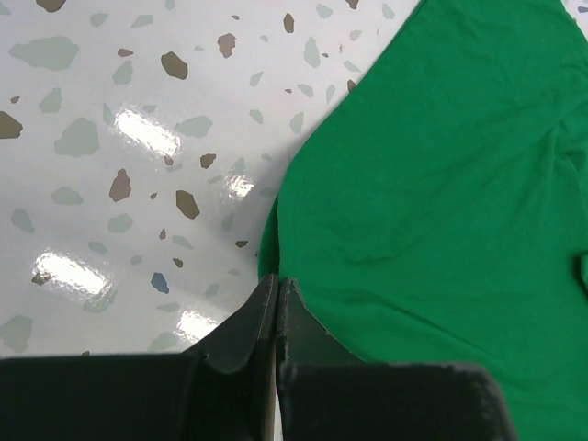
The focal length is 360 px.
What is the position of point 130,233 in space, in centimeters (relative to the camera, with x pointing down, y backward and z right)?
(0.7, -23.2, -11.1)

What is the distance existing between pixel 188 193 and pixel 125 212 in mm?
42

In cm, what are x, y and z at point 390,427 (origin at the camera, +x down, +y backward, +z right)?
(1.7, -3.0, 0.8)

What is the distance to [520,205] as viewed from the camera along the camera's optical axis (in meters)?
0.353

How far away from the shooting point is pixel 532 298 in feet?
1.203

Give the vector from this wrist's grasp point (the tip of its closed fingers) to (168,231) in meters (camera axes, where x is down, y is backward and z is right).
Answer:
(-0.019, -0.092, -0.080)

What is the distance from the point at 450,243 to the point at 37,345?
0.324m

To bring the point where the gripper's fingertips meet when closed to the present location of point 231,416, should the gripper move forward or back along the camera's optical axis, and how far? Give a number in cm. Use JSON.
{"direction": "back", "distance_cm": 9.5}

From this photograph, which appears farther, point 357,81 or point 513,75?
point 513,75

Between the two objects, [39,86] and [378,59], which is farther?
[378,59]

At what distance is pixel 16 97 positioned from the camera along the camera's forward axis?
207 mm

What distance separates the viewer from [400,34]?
29.2 cm

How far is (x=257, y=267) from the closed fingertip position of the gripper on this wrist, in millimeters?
115

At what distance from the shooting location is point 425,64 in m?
0.302

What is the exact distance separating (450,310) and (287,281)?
252 millimetres

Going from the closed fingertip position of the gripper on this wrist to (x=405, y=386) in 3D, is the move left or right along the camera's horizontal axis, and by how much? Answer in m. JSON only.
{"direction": "right", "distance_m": 0.018}

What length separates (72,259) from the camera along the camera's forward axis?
0.222 meters

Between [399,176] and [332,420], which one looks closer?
[332,420]

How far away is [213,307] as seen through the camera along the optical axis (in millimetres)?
254

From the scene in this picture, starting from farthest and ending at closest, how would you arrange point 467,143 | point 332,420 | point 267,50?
point 467,143 > point 267,50 > point 332,420

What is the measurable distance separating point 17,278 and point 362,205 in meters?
0.238

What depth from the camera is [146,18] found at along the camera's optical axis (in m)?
0.228

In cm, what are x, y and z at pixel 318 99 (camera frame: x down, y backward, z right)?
(-9.4, -27.1, 1.4)

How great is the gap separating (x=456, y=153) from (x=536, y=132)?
0.101 m

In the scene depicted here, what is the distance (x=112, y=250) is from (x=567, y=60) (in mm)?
447

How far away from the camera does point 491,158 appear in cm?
33.4

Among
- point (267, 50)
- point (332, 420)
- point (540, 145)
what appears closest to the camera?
point (332, 420)
